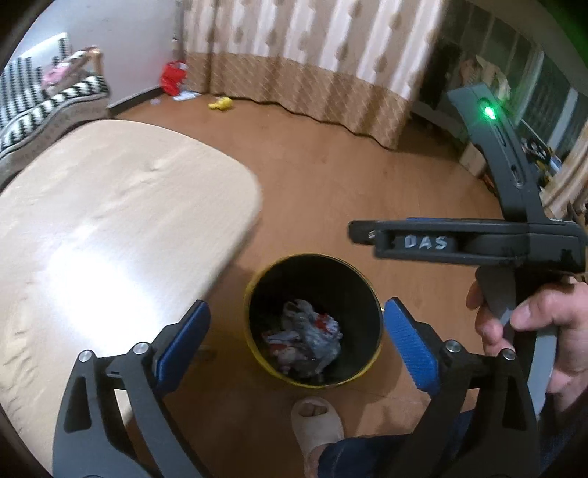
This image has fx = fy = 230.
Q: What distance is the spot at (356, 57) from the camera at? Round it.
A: 1.1m
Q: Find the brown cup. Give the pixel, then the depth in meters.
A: I can't spot any brown cup.
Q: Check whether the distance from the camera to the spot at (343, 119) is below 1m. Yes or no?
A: no
